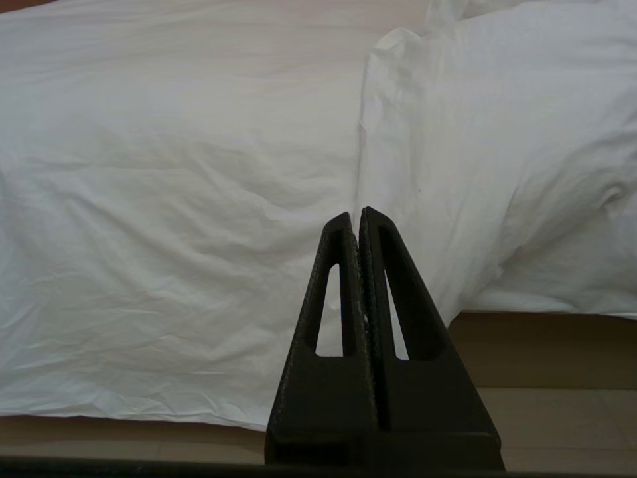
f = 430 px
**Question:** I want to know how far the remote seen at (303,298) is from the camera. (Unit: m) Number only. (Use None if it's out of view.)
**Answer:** None

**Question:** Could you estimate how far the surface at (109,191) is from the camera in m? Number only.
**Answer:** 0.532

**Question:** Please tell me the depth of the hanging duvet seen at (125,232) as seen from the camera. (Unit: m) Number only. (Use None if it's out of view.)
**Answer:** 0.539

